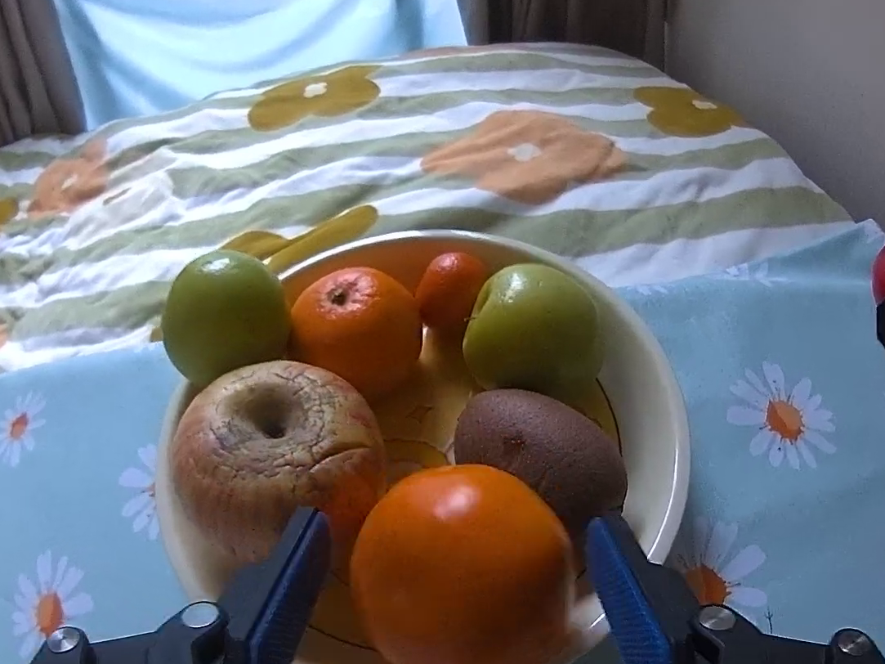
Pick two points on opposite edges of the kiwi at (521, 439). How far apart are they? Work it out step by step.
True size ≈ 6.3 cm
Endpoints: (467, 401), (621, 510)
Apparent size = √((621 - 467)² + (510 - 401)²) = 189 px
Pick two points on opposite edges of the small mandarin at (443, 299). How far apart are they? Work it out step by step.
True size ≈ 3.8 cm
Endpoints: (430, 328), (466, 251)
Apparent size = √((466 - 430)² + (328 - 251)²) = 85 px
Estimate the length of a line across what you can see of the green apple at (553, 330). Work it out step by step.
True size ≈ 5.0 cm
Endpoints: (469, 321), (601, 336)
Apparent size = √((601 - 469)² + (336 - 321)²) = 133 px
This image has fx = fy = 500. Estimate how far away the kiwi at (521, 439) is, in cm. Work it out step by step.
Distance = focal length × true size / apparent size = 500 × 6.3 / 189 = 16.7 cm
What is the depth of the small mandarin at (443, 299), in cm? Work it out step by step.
Distance = focal length × true size / apparent size = 500 × 3.8 / 85 = 22.4 cm
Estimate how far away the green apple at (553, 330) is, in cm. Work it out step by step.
Distance = focal length × true size / apparent size = 500 × 5.0 / 133 = 18.8 cm
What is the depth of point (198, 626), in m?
0.069
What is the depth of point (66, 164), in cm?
81.5
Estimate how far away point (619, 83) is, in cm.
84.4
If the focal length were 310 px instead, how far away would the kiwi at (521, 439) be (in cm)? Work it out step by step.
Distance = focal length × true size / apparent size = 310 × 6.3 / 189 = 10.3 cm
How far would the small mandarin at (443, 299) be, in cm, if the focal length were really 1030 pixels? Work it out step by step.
Distance = focal length × true size / apparent size = 1030 × 3.8 / 85 = 46.0 cm
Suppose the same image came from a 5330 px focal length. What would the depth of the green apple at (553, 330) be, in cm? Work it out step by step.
Distance = focal length × true size / apparent size = 5330 × 5.0 / 133 = 200.4 cm
